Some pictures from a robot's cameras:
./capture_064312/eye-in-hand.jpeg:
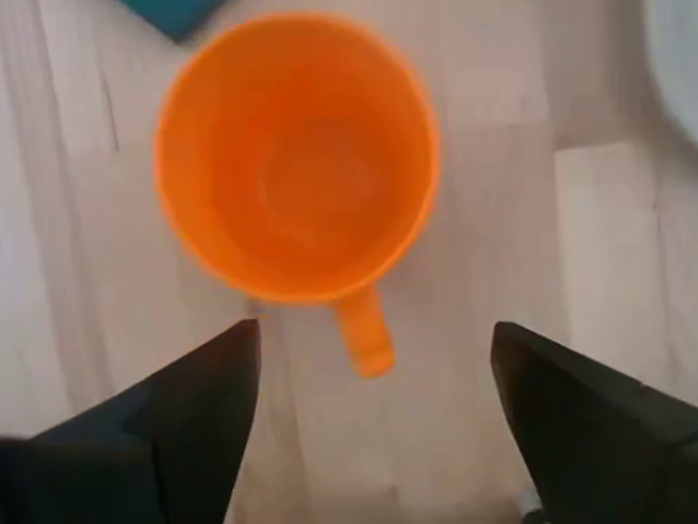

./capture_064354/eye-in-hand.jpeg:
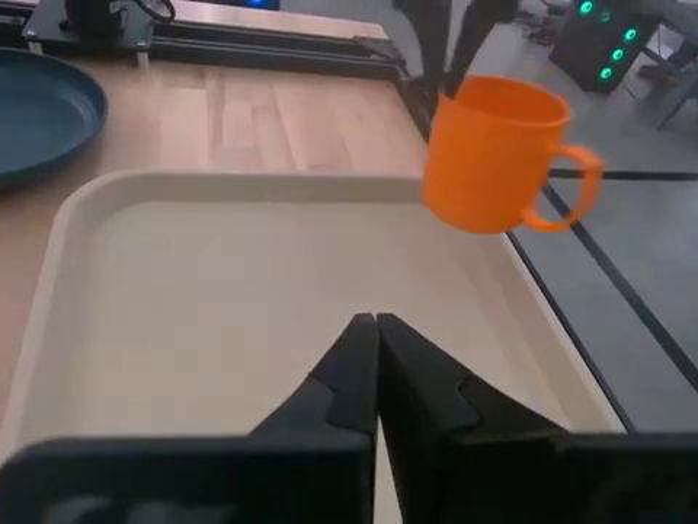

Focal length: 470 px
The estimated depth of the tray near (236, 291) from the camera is 13 inches.
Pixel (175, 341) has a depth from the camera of 12 inches.
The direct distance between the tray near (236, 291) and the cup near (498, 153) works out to 8 inches.
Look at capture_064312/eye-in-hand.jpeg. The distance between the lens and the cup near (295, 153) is 8 inches.
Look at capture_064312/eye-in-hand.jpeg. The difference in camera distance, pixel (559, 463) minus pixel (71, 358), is -6 inches.
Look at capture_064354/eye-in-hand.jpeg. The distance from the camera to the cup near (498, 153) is 12 inches.
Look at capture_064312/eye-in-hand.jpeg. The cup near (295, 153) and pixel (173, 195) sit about 3 inches from each other.
